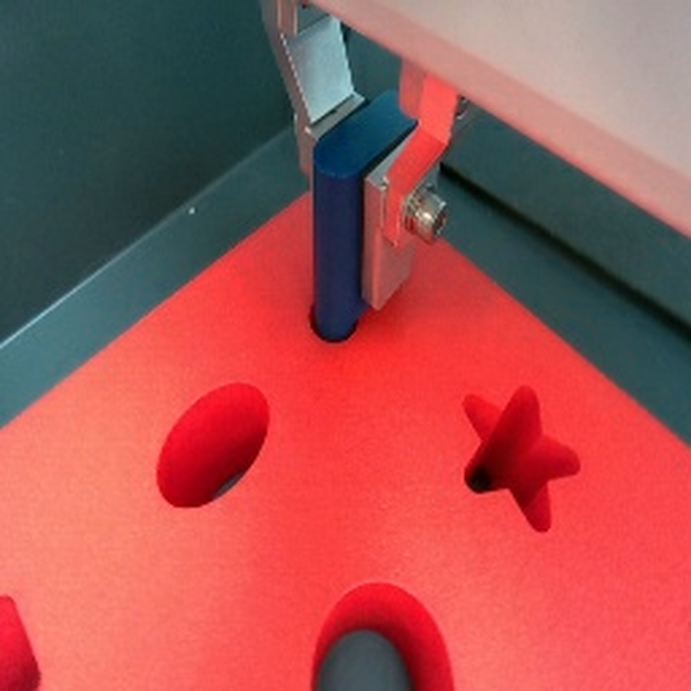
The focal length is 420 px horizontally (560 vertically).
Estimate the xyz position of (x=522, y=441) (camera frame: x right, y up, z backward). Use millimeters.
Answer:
(64, -25, -145)

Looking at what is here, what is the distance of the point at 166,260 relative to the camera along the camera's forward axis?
0.23 metres

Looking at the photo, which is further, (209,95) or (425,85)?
(209,95)

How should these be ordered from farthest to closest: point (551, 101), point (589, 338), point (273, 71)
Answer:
point (273, 71), point (589, 338), point (551, 101)

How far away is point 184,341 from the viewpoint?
0.483 feet

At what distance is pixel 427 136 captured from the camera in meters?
0.10

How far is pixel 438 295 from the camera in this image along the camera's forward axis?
0.16m

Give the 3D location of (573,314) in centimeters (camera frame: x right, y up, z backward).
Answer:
(12.7, 1.2, -22.6)

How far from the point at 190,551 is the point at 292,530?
28mm

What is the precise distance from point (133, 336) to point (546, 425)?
5.56 inches

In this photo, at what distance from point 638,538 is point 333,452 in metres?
0.09

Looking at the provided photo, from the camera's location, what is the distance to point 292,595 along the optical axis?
0.11 meters

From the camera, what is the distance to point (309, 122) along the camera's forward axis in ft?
0.41

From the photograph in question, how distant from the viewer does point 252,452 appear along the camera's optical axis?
0.527 ft

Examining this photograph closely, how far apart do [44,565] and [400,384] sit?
109 millimetres

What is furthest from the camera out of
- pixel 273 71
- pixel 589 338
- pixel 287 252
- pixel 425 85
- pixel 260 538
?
pixel 273 71

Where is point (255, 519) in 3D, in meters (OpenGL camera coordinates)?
(-0.023, -0.037, -0.118)

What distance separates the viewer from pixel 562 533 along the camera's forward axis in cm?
11.8

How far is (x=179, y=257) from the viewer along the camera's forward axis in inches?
9.18

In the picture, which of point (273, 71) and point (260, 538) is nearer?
point (260, 538)

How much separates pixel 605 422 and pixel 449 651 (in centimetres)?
7.9

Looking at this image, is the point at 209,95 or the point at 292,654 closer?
the point at 292,654

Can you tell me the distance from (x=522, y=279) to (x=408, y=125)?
0.466 ft
